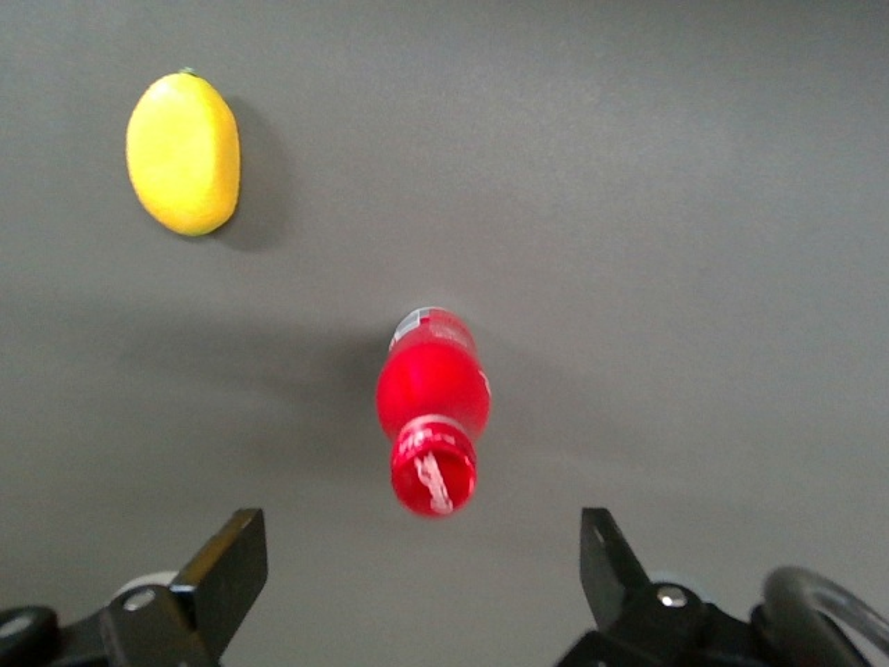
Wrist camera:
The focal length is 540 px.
Input: If the bottle near 432,407 stays put and the yellow lemon-like fruit near 185,152 is nudged so they touch, which way is the yellow lemon-like fruit near 185,152 nudged, right or left, as the camera sees it?
Output: right
Input: Mirror the photo across its vertical centre line. From the bottle near 432,407, which way is the yellow lemon-like fruit near 185,152 now, left or right?
Output: right
Input: Suppose the wrist-camera picture is spun 180 degrees. Of the bottle near 432,407 or the yellow lemon-like fruit near 185,152, which ends up closer to the image's bottom?
Output: the yellow lemon-like fruit
